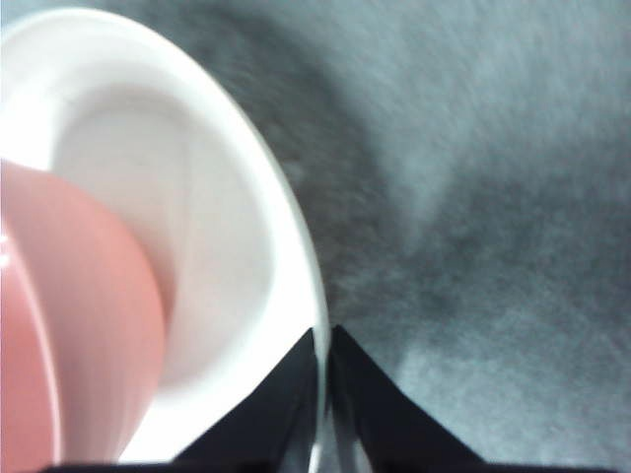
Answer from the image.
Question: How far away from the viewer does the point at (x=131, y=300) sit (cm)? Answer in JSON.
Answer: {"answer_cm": 13.4}

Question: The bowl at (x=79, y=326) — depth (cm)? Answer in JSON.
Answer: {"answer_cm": 11.0}

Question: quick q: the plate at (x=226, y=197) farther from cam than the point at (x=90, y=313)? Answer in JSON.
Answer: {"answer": true}

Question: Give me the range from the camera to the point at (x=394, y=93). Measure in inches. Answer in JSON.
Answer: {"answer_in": 4.6}

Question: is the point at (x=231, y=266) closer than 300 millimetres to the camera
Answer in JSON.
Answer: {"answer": true}

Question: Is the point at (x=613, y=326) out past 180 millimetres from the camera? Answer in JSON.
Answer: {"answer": false}

